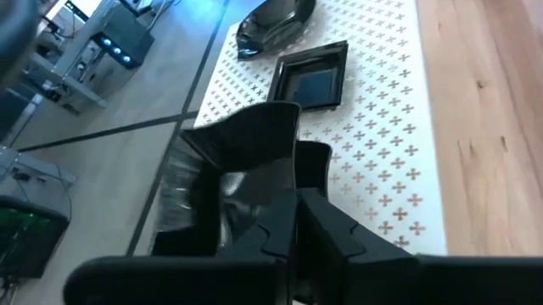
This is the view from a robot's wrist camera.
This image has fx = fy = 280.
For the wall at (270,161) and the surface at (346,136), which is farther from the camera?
the surface at (346,136)
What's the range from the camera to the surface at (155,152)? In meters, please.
roughly 2.072 meters
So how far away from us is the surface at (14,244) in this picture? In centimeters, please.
roughly 190.8 centimeters
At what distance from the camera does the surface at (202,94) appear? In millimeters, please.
roughly 2168 millimeters
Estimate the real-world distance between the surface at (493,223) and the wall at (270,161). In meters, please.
roughly 0.227 meters
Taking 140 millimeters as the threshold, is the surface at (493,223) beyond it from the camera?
yep
